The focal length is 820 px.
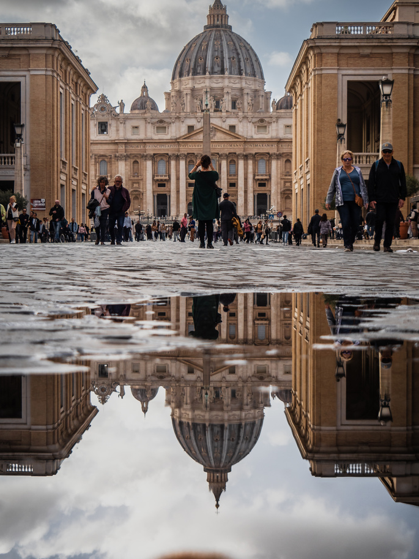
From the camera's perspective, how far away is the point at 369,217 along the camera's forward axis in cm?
3142

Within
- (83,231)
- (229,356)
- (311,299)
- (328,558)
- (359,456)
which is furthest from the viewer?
(83,231)

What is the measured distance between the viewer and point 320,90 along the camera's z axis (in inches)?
1765

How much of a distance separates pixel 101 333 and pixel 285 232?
46.5m

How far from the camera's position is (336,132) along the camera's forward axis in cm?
4506

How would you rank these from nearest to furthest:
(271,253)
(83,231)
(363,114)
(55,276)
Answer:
(55,276)
(271,253)
(83,231)
(363,114)

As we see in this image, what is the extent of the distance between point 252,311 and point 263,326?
24.5 inches

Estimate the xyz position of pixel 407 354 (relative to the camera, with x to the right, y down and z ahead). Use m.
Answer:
(0.62, 0.23, 2.55)

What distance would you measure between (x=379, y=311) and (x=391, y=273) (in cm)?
400

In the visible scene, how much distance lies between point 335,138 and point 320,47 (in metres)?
5.00

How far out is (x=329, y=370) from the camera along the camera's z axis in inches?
90.3

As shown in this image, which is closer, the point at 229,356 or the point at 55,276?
the point at 229,356

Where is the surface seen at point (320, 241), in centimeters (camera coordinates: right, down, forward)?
(527, -180, 3866)

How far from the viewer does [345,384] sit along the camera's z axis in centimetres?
208

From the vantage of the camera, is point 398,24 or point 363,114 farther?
point 363,114

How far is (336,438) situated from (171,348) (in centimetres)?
125

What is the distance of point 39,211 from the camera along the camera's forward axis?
1673 inches

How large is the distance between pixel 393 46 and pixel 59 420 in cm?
4636

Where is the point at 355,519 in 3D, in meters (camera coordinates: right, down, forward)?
(0.20, 0.33, 1.14)

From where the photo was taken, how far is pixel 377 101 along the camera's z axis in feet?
172

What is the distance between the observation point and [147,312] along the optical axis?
406 cm

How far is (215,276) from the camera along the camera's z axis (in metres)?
7.47

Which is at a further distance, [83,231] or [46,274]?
[83,231]
